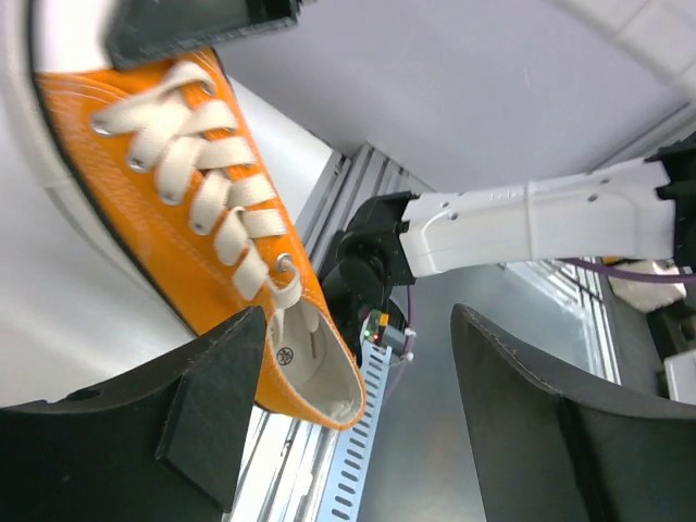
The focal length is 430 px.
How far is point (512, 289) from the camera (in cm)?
70.7
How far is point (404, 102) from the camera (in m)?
0.635
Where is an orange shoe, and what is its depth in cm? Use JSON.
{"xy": [144, 152], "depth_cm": 16.1}
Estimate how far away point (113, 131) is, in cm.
15.6
